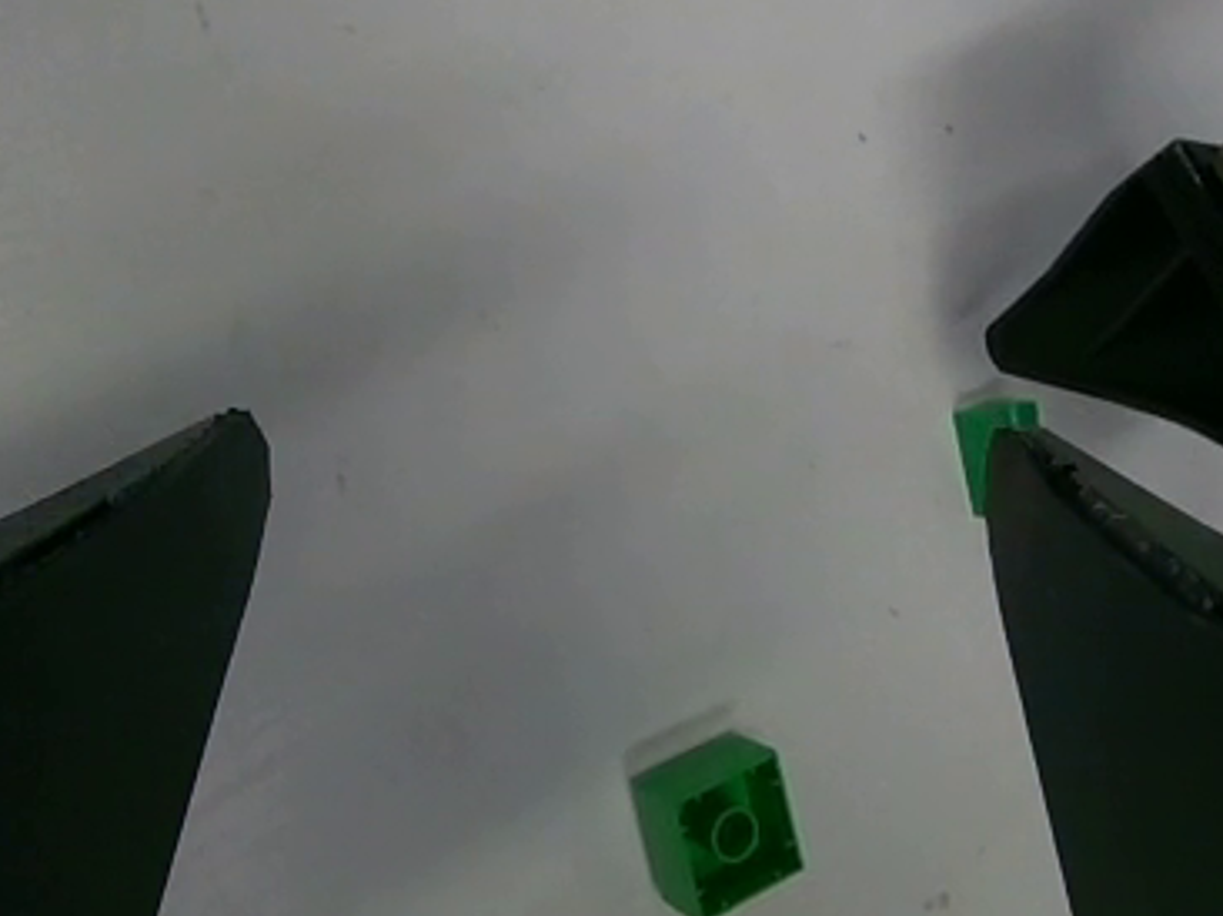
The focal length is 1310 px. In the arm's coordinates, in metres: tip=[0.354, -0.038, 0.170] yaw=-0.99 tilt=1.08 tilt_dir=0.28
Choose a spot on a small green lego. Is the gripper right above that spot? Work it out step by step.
Small green lego: pixel (720, 834)
Where the gripper would land: (304, 446)
Offset right in the picture ≈ 0.102 m
Offset up in the picture ≈ -0.093 m
Picture right, in the arm's axes = (cos(yaw), sin(yaw)) = (cos(-0.99), sin(-0.99)) = (0.549, -0.836)
Picture up, in the arm's axes = (-sin(yaw), cos(yaw)) = (0.836, 0.549)
Move = offset right · picture right + offset up · picture up = 0.102 · (0.549, -0.836) + (-0.093) · (0.836, 0.549) = (-0.022, -0.136) m
Target = tip + move = (0.354, -0.038) + (-0.022, -0.136) = (0.332, -0.174) m
Length of the move = √((-0.022)² + (-0.136)²) = 0.138 m
Lined up (within 0.02 m)? 0.138 ≥ 0.02, so no
